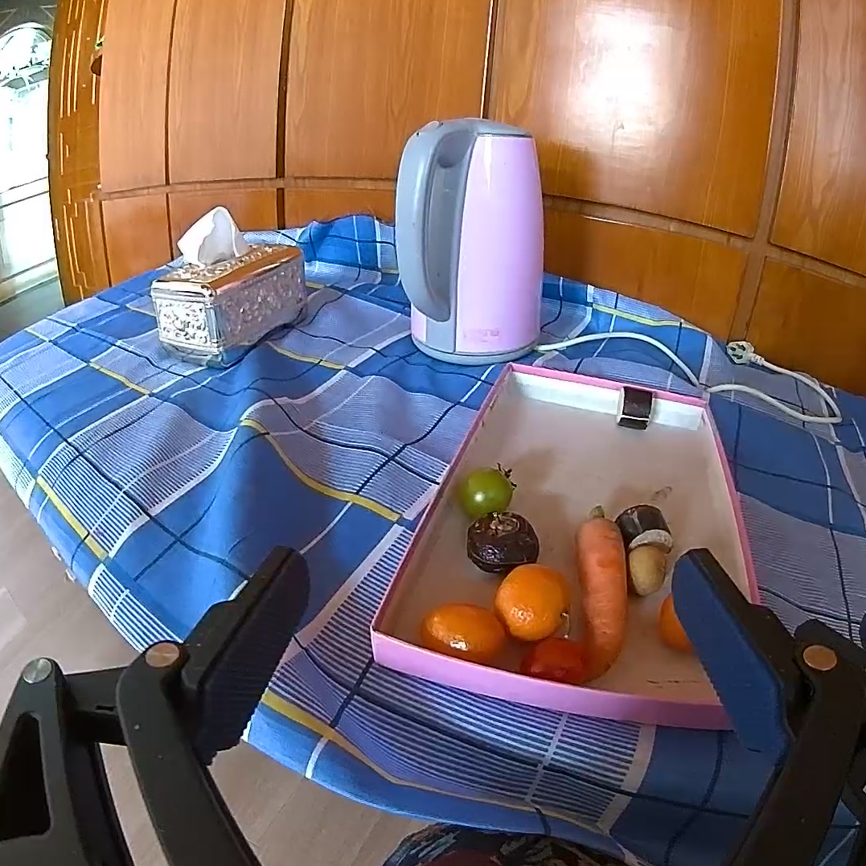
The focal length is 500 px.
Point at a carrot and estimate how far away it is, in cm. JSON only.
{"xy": [598, 543], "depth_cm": 25.8}
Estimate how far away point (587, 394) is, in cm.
43.1
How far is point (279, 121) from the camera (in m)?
0.683
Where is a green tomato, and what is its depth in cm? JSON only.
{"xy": [486, 489], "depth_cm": 29.2}
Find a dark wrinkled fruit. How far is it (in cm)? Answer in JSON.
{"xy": [500, 543], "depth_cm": 26.0}
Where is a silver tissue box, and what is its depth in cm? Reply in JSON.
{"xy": [214, 311], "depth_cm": 44.0}
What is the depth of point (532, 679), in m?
0.182
